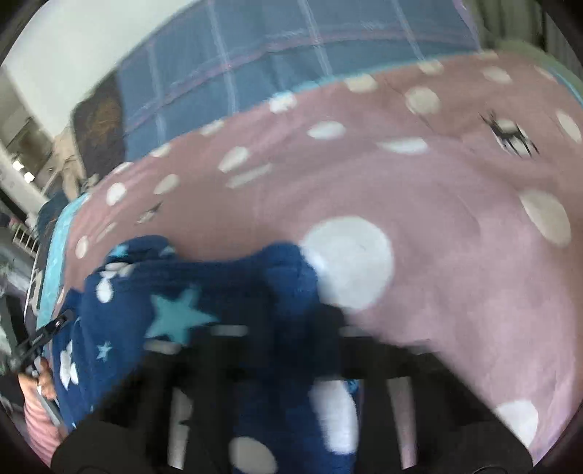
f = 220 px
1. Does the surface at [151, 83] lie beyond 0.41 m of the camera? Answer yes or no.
Yes
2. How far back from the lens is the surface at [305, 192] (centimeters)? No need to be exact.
20 cm
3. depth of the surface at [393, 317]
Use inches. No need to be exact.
5 in
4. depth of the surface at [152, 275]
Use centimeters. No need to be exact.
16 cm
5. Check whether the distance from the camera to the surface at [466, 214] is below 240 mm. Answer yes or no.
Yes
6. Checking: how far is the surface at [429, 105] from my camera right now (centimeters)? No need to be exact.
30 cm
